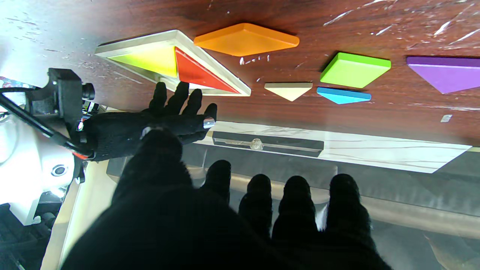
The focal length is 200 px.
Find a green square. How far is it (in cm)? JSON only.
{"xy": [354, 69], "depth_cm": 19.3}
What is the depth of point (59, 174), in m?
0.188
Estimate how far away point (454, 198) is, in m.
0.452
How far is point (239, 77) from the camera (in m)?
0.282
